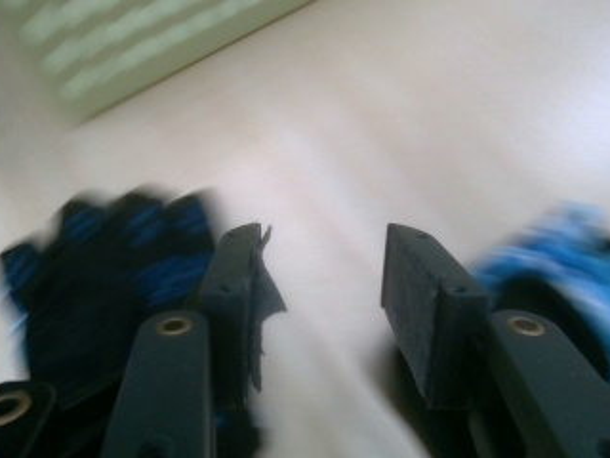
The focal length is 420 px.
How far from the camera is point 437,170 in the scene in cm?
18.8

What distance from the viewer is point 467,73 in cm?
21.3

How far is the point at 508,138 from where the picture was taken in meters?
0.197

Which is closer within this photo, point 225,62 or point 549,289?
point 549,289

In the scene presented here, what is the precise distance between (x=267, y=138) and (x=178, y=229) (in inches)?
2.51

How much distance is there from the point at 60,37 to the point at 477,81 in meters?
0.192

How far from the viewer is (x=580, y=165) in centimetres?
19.2

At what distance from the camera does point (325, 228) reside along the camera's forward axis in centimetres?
17.4

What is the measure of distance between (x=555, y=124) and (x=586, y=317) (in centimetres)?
10.0

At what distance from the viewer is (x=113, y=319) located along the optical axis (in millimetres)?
135

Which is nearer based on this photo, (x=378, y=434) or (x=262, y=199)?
(x=378, y=434)

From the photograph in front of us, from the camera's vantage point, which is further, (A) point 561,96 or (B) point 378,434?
(A) point 561,96

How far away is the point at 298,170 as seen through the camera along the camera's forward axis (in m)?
0.186

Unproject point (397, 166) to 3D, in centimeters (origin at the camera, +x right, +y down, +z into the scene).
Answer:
(4.1, -2.8, 18.8)

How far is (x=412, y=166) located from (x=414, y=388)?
0.094 metres

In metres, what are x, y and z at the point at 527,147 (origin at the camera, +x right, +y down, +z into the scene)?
(0.102, -0.037, 0.195)

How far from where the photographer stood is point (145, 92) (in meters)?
0.204
